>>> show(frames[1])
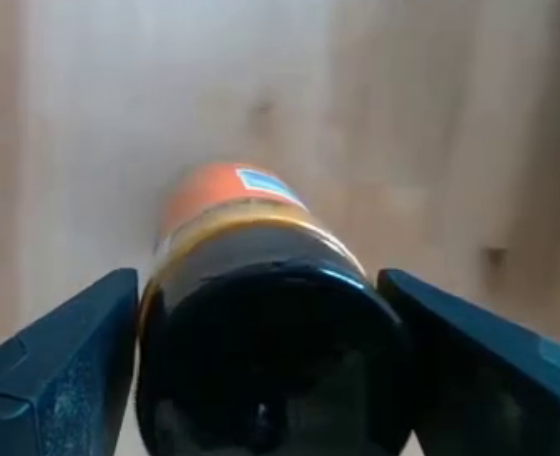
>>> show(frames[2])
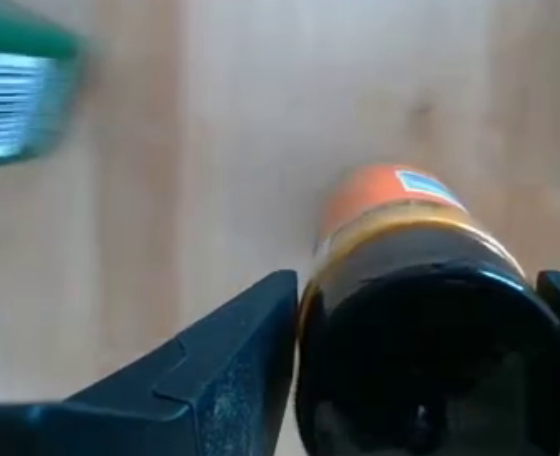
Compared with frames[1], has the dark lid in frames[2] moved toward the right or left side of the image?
Right.
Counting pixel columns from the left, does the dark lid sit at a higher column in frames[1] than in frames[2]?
No.
